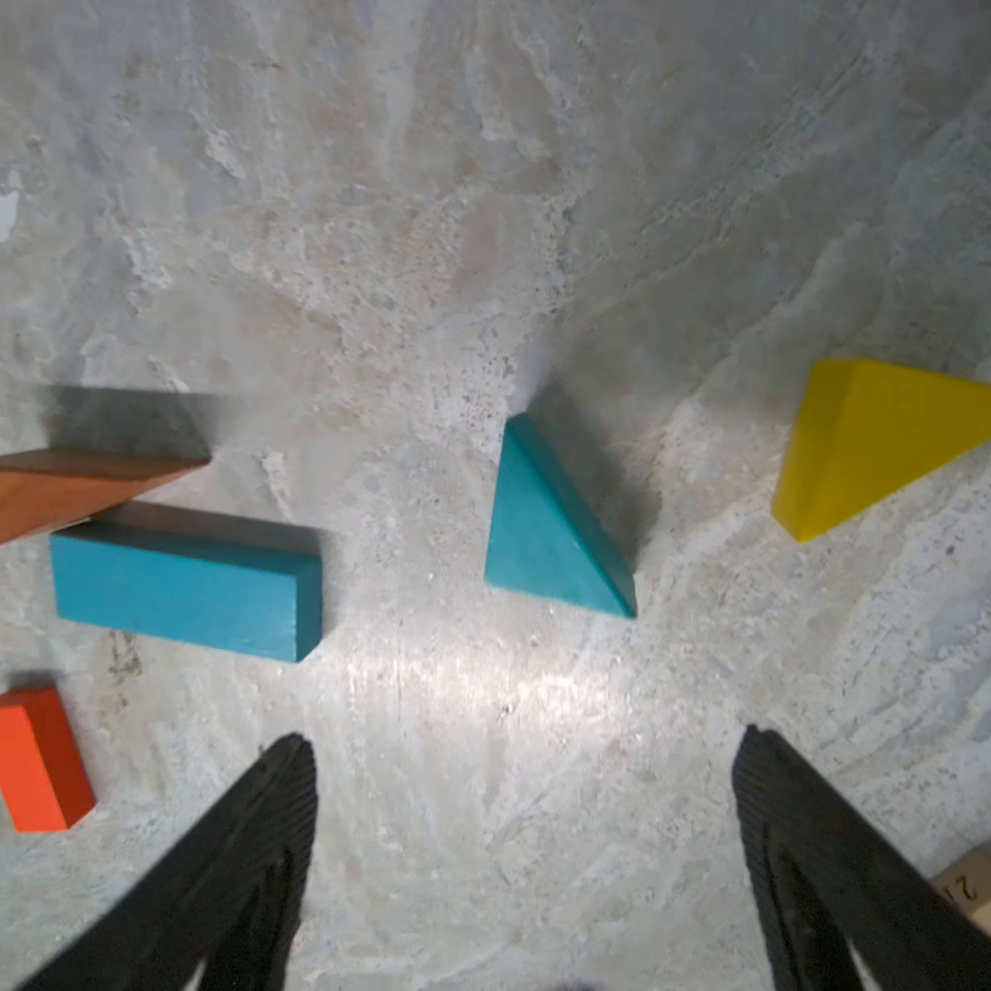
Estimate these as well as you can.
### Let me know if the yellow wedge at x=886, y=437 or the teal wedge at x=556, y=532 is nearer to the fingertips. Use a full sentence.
In the comparison of the yellow wedge at x=886, y=437 and the teal wedge at x=556, y=532, the gripper's nearest is the teal wedge.

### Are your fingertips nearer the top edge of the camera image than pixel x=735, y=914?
Yes.

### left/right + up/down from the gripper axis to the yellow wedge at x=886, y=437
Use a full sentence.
To center the yellow wedge at x=886, y=437 on the tool axis, the gripper moves 8.0 cm right and 4.3 cm up.

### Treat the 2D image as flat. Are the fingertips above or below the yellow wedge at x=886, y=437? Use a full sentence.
The fingertips appear below the yellow wedge at x=886, y=437 in the 2D image.

